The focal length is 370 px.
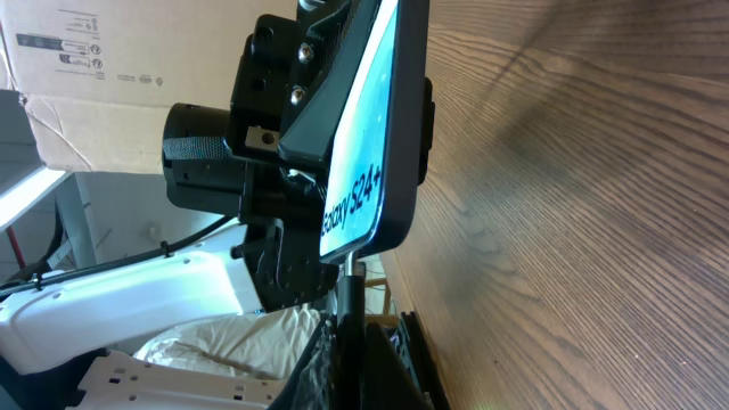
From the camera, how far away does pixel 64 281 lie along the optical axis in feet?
0.913

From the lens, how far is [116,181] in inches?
142.65

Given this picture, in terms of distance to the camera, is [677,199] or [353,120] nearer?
[353,120]

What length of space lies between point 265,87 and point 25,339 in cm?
26.0

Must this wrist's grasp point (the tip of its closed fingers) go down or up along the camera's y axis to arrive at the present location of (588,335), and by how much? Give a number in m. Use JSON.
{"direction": "down", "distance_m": 0.047}

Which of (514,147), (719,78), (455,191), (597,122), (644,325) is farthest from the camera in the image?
(455,191)

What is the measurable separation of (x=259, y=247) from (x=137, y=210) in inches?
164.39

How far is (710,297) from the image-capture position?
0.540 feet

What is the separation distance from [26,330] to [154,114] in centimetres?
59.7

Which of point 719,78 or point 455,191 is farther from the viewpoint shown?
point 455,191

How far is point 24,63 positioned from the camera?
67.9cm

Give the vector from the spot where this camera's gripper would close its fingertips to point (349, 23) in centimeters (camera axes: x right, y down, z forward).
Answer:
(-0.4, -9.4, 2.5)

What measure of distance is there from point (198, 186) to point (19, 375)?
197mm

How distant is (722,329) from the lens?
0.524 feet

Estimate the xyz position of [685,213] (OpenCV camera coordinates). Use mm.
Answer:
(156, 5, 176)

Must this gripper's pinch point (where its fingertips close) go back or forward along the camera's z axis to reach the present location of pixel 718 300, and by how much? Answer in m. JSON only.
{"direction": "forward", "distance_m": 0.067}

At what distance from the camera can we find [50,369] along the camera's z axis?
287mm

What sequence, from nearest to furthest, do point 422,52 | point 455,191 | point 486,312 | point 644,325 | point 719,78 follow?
point 422,52
point 719,78
point 644,325
point 486,312
point 455,191

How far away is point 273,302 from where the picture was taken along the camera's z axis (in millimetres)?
281

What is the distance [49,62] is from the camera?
0.685 m

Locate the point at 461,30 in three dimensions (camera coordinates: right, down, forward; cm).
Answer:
(11.4, -19.5, 41.3)

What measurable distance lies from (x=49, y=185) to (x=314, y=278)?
13.239 feet

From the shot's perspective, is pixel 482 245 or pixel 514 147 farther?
pixel 482 245

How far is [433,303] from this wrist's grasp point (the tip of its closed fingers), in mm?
382

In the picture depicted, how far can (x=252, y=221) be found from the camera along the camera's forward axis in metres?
0.266

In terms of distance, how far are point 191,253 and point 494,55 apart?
31.5cm

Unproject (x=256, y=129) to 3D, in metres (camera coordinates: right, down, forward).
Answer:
(-0.050, -0.036, 0.179)
